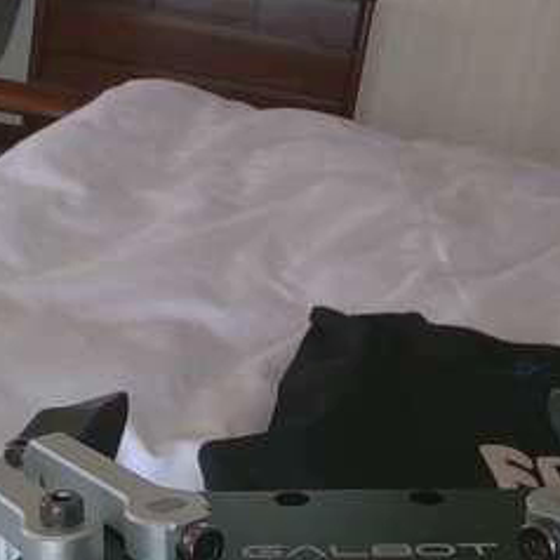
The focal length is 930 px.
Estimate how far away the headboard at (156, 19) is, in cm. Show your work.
True size ≈ 112.4 cm
Endpoints: (38, 8), (366, 41)
Apparent size = sqrt((366 - 38)^2 + (41 - 8)^2) = 330 px
Depth = focal length * true size / apparent size = 930 * 112.4 / 330 = 316.8 cm
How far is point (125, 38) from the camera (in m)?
3.17
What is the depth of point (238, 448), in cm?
45.3
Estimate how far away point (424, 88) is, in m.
3.69
